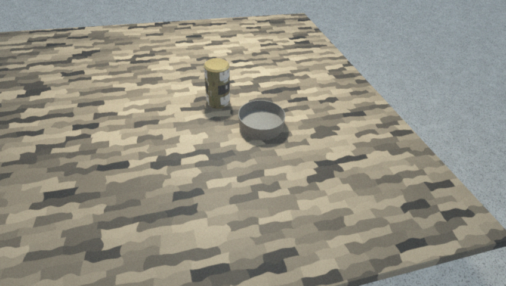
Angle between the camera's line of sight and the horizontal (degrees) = 44
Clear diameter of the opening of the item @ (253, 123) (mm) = 117
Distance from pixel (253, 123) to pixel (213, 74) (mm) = 160
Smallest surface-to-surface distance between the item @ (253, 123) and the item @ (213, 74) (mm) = 60
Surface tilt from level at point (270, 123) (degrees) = 0
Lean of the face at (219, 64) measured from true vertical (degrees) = 90
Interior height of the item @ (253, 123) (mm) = 30
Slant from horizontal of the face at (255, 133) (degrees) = 86
